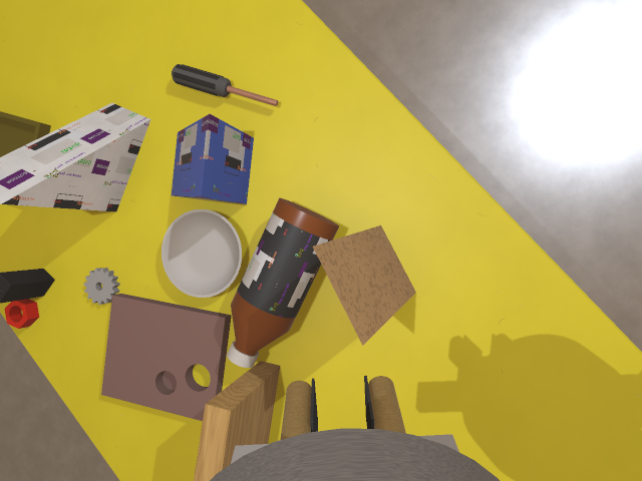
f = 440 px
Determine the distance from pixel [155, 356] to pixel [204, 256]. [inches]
about 5.0 inches
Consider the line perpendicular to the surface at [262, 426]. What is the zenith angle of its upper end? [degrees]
about 90°
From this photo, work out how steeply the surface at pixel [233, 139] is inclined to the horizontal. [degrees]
about 90°
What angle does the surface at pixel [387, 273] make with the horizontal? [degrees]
about 76°
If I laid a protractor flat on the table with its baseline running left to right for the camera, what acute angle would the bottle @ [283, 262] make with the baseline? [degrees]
about 64°
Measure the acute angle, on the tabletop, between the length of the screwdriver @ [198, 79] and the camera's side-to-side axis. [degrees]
about 19°
